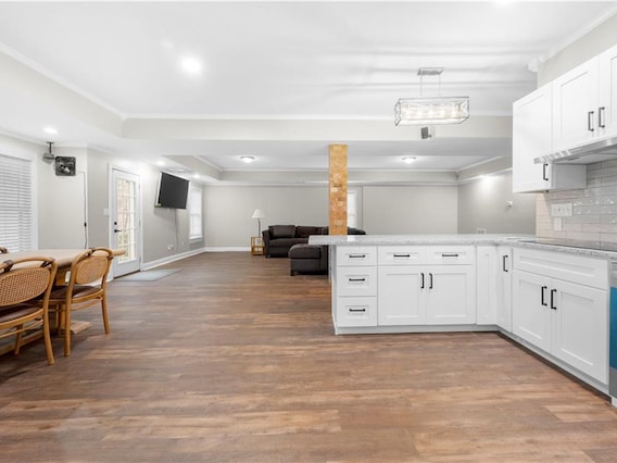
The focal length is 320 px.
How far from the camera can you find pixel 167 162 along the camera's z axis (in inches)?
271

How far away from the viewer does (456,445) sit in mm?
1520

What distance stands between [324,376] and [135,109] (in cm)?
438

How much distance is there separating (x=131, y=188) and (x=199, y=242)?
12.2 feet

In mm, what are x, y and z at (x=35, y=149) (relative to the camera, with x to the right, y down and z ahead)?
(-4092, -1233, 5043)

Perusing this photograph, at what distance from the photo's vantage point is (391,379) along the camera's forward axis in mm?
2139

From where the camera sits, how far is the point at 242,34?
2.71 metres

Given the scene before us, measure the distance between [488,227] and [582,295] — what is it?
23.6 feet

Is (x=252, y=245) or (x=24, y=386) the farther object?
(x=252, y=245)

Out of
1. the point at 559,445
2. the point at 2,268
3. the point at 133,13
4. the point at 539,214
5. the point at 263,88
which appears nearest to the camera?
the point at 559,445

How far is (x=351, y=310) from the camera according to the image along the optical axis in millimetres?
2983

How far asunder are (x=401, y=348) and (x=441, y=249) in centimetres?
97

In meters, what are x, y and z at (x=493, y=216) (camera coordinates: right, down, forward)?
(4.82, -0.38, 8.18)

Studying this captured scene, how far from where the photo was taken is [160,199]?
746 cm

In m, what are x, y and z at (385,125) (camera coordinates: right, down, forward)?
(1.17, -1.61, 4.86)

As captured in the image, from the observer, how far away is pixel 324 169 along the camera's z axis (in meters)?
9.76

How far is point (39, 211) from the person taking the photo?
5.13 m

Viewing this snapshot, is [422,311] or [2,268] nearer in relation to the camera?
[2,268]

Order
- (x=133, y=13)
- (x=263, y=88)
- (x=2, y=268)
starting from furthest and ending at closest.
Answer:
(x=263, y=88), (x=133, y=13), (x=2, y=268)

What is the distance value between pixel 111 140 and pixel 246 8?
358 cm

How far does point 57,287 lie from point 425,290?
3.34 meters

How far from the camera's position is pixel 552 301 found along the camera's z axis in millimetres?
2201
